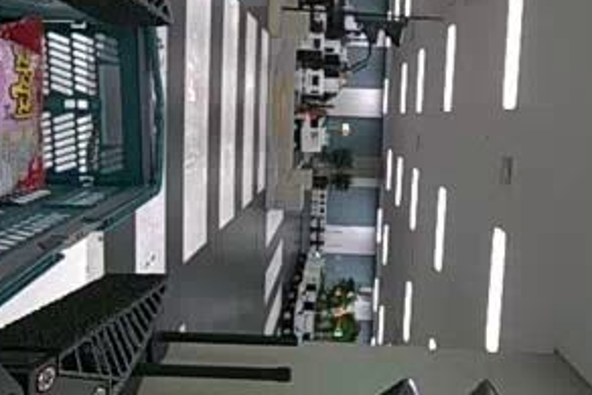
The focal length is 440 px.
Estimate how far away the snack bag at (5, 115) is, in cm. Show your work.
Real size ≈ 16.1 cm
Edge pixels: (4, 25), (6, 193)
Size in the image = √((6 - 4)² + (193 - 25)²) = 168 px
Distance = focal length × real size / size in the image = 440 × 16.1 / 168 = 42.2 cm
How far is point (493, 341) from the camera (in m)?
4.212
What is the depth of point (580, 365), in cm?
277.4
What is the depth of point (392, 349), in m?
3.035
